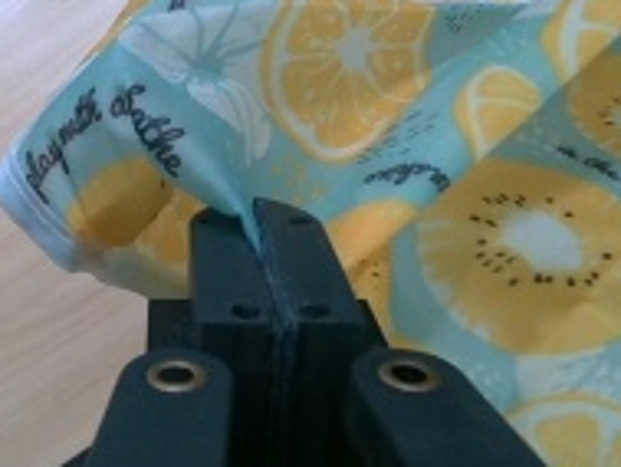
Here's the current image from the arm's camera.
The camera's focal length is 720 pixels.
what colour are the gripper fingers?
The gripper fingers are black.
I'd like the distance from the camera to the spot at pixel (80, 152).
0.11 m
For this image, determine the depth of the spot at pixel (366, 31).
0.15 m
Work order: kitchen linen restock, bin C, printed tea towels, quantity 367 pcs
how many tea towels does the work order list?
The work order lists 367 pcs.
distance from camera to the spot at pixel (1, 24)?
0.43 m
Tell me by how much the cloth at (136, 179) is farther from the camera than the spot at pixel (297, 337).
0.03 m
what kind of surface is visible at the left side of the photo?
Pale, wood-look surface
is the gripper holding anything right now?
Yes, it's pinching a fold of fruit-patterned fabric between its fingers.
